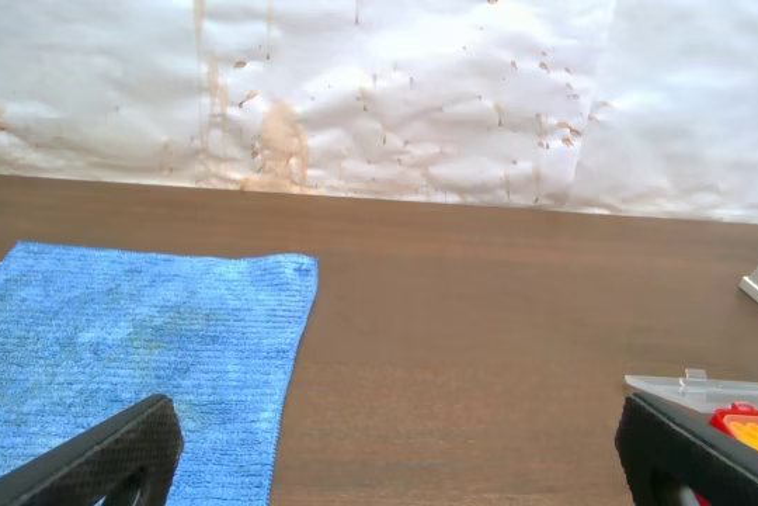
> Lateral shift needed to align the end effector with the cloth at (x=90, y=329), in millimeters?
Left by 247mm
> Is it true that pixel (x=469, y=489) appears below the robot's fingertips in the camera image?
Yes
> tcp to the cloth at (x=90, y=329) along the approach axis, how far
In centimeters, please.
Approx. 20.4cm
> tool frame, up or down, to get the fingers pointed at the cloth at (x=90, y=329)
Down
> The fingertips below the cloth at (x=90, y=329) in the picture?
Yes
